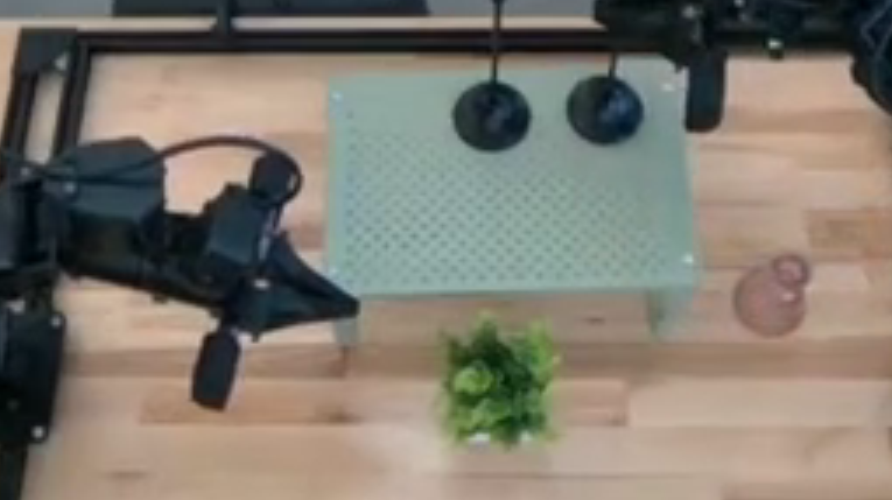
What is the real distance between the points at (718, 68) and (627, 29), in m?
0.093
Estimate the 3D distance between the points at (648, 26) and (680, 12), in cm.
3.3
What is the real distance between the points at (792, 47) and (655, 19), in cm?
10.6
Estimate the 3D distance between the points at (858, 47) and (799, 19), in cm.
5.2
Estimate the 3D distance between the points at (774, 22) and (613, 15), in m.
0.122
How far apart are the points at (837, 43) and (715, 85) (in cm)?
11.2
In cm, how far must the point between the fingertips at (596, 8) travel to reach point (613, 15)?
2.0
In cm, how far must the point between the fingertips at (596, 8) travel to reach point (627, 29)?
3.1
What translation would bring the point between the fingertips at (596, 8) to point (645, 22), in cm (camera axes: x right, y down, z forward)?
3.5, 1.5, -2.5
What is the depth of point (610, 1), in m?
0.880
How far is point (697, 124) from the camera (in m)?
0.842
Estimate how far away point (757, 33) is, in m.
0.844
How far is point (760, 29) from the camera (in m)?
0.842
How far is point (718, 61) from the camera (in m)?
0.817
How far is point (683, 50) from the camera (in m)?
0.854
